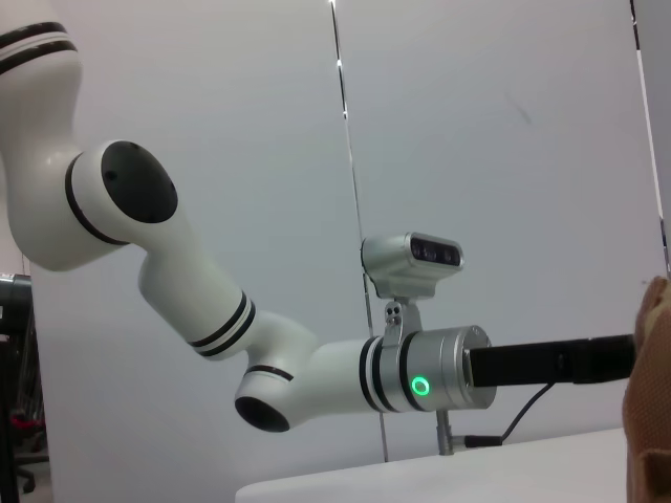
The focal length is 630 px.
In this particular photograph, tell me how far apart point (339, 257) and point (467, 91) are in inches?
10.71

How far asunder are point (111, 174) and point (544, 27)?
2.046 feet

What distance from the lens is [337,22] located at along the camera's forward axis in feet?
2.690

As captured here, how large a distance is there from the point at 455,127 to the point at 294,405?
1.472 feet

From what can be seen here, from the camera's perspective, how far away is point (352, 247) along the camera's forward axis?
0.824 meters

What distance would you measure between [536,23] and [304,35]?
0.301 metres

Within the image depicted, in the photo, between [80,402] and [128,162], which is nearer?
[128,162]

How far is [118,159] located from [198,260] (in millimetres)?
99

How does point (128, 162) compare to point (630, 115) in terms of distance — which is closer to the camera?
point (128, 162)

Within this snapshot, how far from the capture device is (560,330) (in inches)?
33.17

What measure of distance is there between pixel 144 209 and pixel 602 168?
2.046 feet

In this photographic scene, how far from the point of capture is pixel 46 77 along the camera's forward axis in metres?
0.436

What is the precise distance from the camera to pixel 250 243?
0.815m

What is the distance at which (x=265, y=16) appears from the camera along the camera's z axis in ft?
2.665

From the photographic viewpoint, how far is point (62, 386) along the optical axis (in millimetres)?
790

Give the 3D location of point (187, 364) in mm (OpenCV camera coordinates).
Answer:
(-196, 140, 803)

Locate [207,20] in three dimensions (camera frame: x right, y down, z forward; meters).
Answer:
(-0.171, -0.294, 0.807)

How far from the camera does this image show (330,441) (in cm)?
81.9

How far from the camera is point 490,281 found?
0.835m

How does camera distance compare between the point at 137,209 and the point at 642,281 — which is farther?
the point at 642,281

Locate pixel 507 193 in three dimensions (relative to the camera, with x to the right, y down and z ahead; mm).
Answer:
(216, -78, 834)
